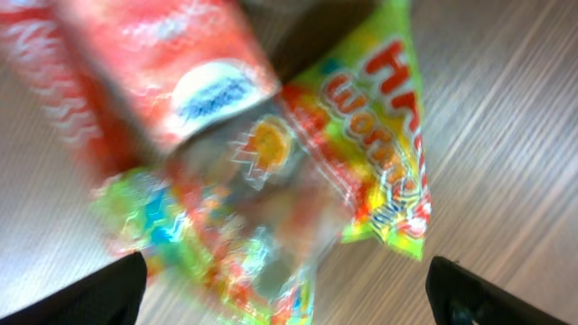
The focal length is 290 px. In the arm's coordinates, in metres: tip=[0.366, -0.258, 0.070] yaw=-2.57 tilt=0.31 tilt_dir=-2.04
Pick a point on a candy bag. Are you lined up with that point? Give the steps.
Candy bag: pixel (352, 98)
Going straight down, the gripper lands at: (260, 209)
Error right in the image ≈ 0.042 m
Error up in the image ≈ 0.051 m
Image right, in the arm's axes = (cos(yaw), sin(yaw)) = (cos(-2.57), sin(-2.57)) = (-0.841, -0.541)
Image up, in the arm's axes = (-sin(yaw), cos(yaw)) = (0.541, -0.841)
Move = error right * image right + error up * image up = 0.042 * (-0.841, -0.541) + 0.051 * (0.541, -0.841) = (-0.008, -0.066) m
Target = tip + move = (0.366, -0.258) + (-0.008, -0.066) = (0.358, -0.324) m
Length of the move = sqrt((-0.008)^2 + (-0.066)^2) = 0.066 m
Lined up (within 0.02 m)? 0.066 >= 0.02, so no
